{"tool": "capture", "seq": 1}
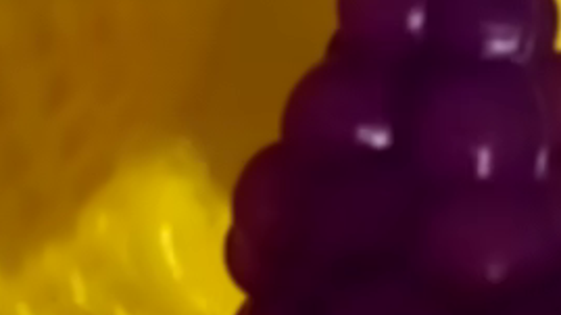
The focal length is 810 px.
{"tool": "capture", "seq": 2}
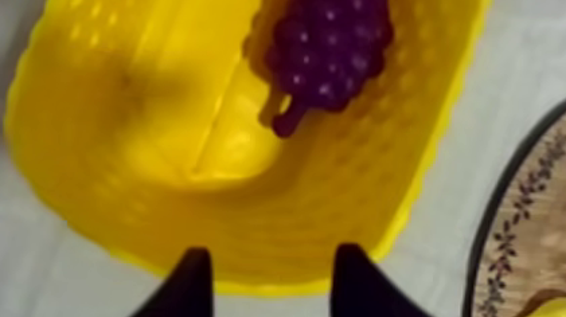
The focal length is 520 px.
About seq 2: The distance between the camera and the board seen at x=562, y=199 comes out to 36.6 centimeters.
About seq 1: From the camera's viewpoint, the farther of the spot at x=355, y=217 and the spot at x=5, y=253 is the spot at x=5, y=253.
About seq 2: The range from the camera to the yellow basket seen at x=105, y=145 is 28.2 centimeters.
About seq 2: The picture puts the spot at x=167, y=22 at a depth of 31.4 centimeters.
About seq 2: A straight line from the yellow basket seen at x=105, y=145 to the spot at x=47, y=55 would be 7.6 centimeters long.
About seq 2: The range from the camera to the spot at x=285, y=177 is 32.0 centimeters.
